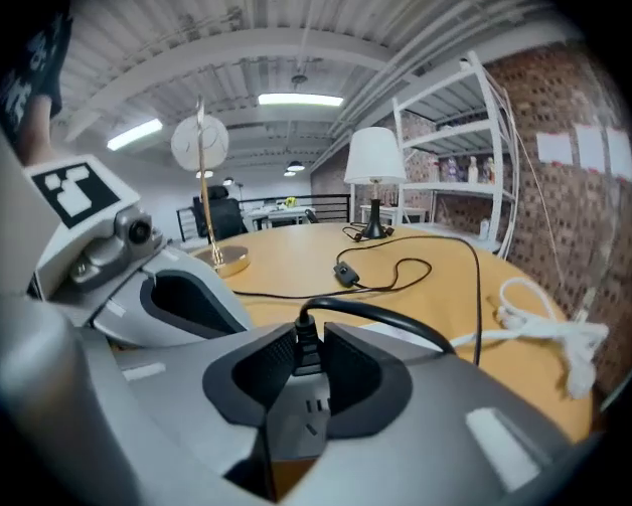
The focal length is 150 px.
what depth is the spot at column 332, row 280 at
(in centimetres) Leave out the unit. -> 25.9
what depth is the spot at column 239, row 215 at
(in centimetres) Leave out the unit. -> 156.2
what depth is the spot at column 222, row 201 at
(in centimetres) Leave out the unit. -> 147.7
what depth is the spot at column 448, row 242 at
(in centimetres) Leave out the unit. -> 42.8
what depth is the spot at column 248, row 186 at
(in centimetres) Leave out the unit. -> 460.5
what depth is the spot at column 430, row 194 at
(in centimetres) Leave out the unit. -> 148.7
